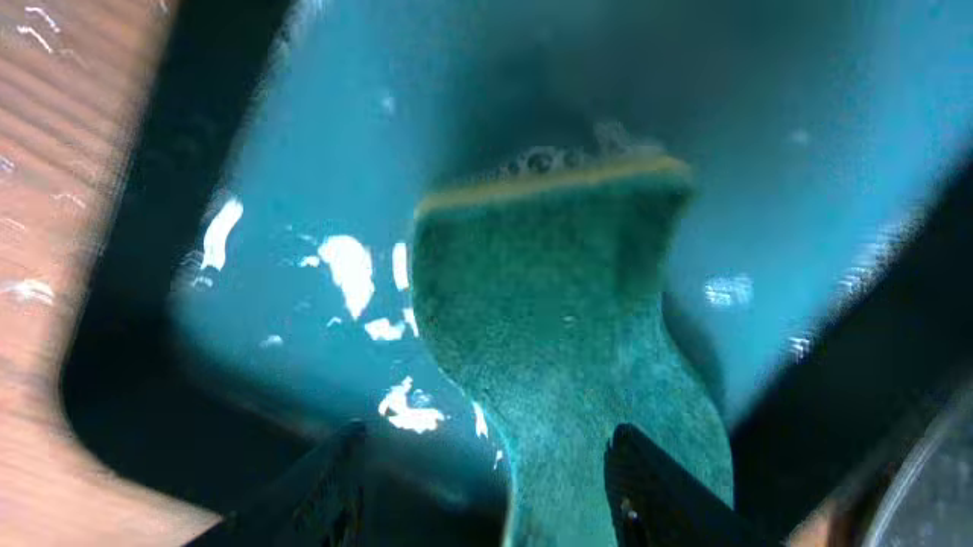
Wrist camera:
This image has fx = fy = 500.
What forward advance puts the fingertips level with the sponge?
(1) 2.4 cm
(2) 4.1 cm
2
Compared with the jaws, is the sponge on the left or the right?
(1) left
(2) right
2
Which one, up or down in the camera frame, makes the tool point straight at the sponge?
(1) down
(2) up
2
